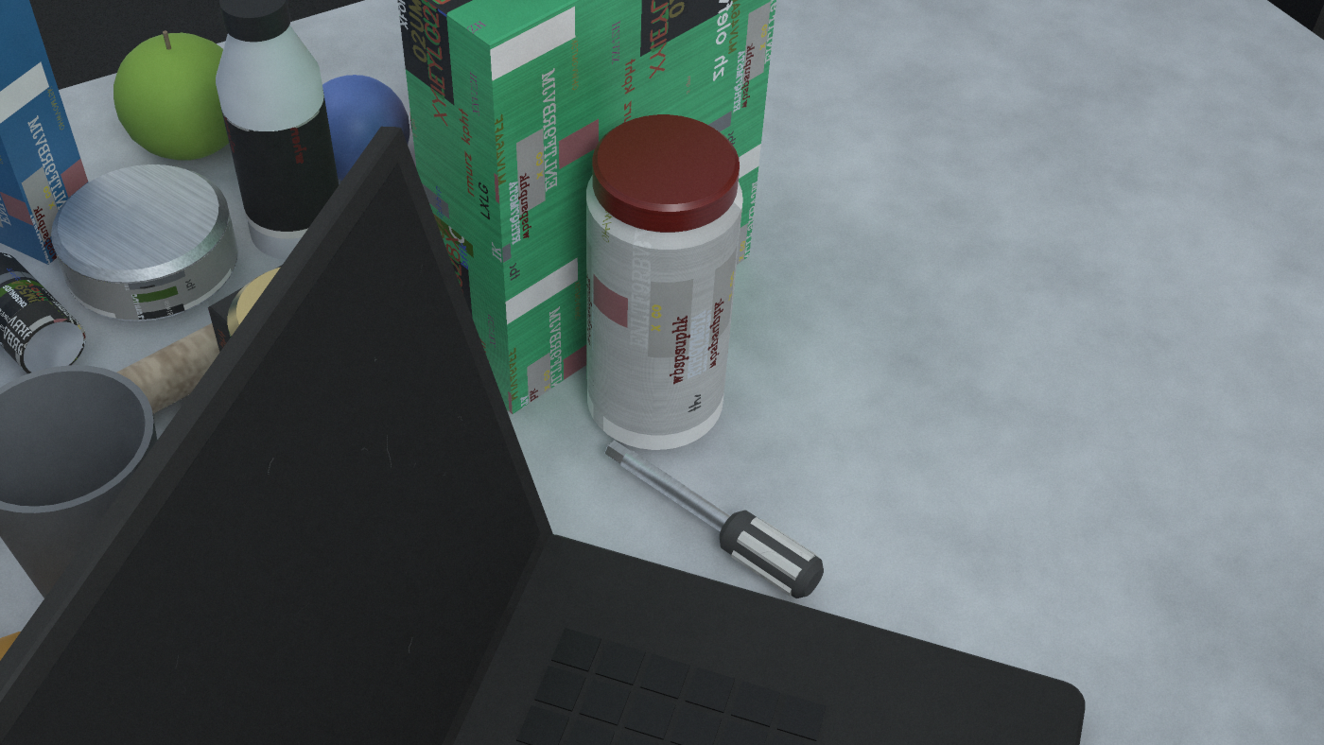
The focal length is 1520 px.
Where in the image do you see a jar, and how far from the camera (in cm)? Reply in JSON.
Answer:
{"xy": [660, 279], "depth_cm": 61.8}

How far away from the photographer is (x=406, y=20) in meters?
0.598

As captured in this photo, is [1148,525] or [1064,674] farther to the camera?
[1148,525]

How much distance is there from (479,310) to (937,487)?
0.224 meters

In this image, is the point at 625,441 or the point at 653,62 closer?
the point at 653,62

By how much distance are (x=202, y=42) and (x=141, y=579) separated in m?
0.470

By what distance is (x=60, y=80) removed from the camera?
1862 millimetres

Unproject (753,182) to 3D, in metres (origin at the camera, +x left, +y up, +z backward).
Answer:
(-0.045, 0.094, -0.755)

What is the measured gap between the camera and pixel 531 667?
61.5 centimetres

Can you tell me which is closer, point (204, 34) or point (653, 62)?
point (653, 62)

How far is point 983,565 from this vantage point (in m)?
0.671

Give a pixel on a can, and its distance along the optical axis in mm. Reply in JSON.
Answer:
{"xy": [145, 242], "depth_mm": 738}

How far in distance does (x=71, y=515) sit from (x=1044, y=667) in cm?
38.9

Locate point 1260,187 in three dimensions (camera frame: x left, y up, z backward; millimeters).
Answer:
(-333, 103, -847)

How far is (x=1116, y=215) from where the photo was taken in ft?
2.717

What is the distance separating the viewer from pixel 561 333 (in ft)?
2.324

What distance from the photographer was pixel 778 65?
907 mm

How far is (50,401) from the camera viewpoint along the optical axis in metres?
0.589

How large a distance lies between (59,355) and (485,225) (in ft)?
0.763
